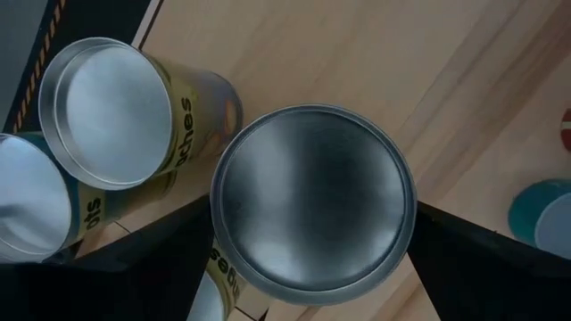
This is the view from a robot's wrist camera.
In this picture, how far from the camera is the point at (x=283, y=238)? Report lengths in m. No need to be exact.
0.09 m
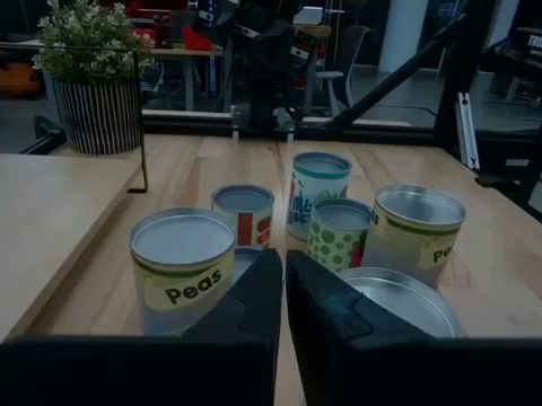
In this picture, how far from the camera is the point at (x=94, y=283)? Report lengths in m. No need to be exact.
0.33 m
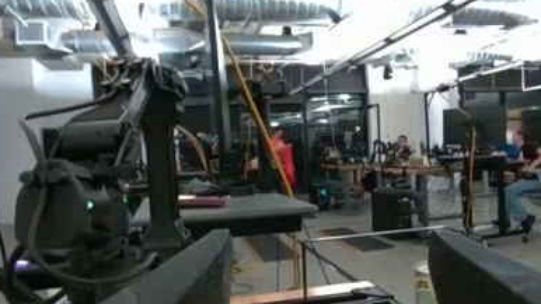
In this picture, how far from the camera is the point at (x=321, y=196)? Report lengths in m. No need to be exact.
5.44 m
